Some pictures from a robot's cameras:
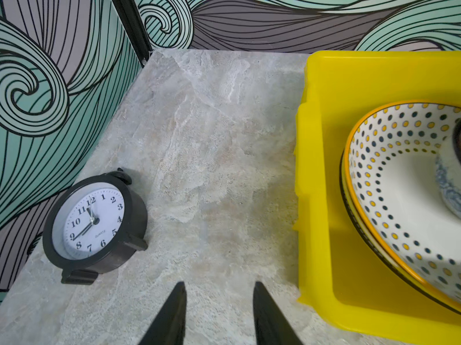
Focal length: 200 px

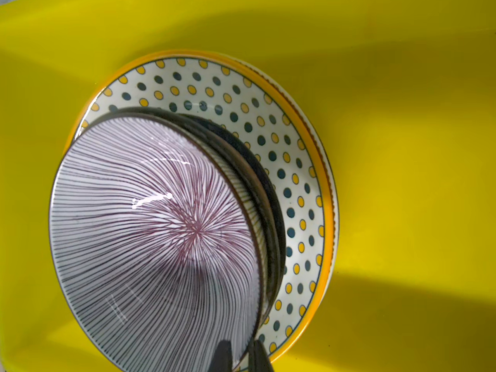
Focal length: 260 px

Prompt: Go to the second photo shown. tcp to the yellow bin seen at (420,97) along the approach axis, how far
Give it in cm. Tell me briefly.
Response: Around 10.7 cm to go.

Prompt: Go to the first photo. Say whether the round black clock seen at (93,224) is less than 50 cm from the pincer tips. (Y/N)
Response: Y.

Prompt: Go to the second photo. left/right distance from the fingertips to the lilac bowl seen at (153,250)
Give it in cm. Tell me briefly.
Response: Estimate: 4.9 cm to the left.

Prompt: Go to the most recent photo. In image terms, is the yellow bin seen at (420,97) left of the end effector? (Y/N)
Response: N.

